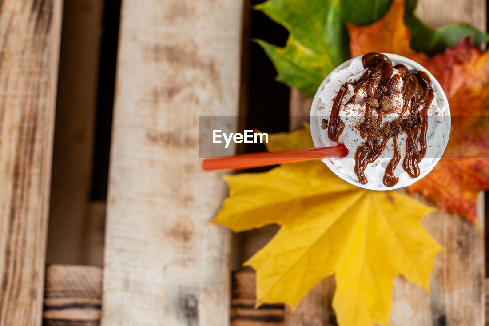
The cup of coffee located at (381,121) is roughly three inches across.
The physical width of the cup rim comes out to four inches.
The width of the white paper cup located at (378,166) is four inches.
